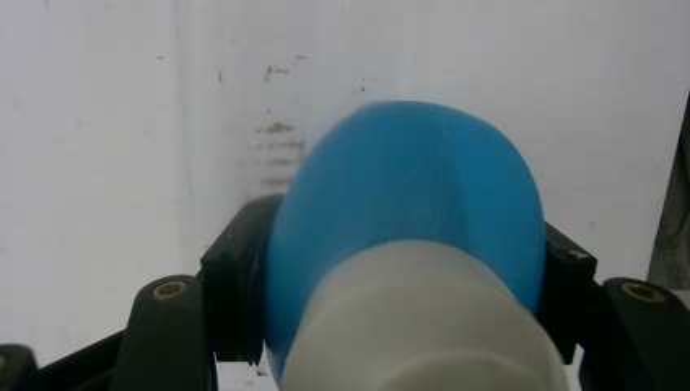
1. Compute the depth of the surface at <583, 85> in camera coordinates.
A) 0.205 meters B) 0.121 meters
A
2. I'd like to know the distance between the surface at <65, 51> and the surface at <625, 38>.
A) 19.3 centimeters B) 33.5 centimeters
B
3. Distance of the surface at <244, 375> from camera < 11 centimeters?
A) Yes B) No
B
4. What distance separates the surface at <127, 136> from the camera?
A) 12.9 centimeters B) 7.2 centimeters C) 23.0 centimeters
C
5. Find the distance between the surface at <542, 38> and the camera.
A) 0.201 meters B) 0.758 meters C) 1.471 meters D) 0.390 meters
A
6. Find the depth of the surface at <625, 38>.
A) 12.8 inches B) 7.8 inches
B
